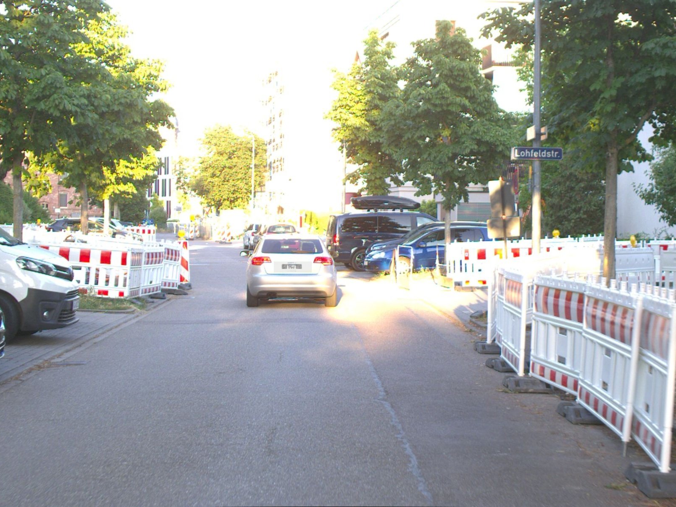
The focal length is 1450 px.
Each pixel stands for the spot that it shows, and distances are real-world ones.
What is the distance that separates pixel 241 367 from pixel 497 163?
25451 millimetres

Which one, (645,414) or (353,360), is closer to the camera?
(645,414)

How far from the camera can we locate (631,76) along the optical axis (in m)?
24.1

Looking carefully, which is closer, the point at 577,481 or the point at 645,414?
the point at 577,481

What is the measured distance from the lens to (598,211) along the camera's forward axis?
1763 inches

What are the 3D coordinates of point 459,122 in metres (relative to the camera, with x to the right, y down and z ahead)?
(3.36, -3.62, 40.16)

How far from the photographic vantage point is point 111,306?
25.8m

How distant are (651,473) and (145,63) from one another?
32463 mm

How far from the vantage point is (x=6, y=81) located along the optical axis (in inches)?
996

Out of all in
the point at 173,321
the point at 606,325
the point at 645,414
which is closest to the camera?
the point at 645,414

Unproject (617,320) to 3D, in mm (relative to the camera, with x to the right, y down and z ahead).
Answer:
(2125, 503, 11032)

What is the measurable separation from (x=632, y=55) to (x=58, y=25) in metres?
10.0

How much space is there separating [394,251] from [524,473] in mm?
33122

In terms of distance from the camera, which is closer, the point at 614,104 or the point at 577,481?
the point at 577,481

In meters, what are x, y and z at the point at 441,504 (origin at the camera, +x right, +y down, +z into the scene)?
(0.57, 1.38, 8.01)

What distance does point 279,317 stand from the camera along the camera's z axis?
24.4 m

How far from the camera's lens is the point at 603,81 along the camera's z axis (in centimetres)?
2336

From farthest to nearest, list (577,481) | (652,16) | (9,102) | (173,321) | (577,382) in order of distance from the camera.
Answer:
(9,102) > (173,321) > (652,16) > (577,382) > (577,481)

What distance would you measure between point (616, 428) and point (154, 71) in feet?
95.7

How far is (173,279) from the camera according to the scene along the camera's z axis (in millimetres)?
31411

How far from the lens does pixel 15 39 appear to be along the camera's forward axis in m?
25.1

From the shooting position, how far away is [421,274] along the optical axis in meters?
40.3

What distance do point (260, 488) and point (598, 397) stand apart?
4.11m
